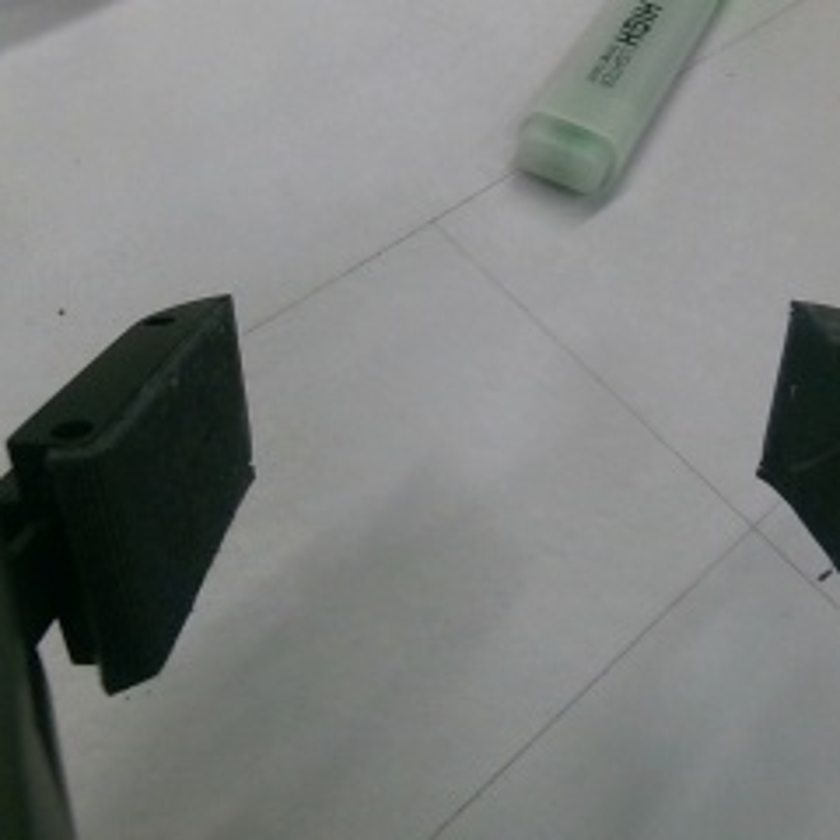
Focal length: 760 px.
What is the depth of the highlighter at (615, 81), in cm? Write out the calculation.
True size ≈ 2.6 cm
Endpoints: (569, 53), (661, 110)
Size in the image = √((661 − 569)² + (110 − 53)²) = 108 px
Depth = focal length × true size ÷ size in the image = 760 × 2.6 ÷ 108 = 18.3 cm
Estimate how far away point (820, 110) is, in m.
0.191
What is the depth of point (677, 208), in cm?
17.5
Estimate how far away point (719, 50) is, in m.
0.201
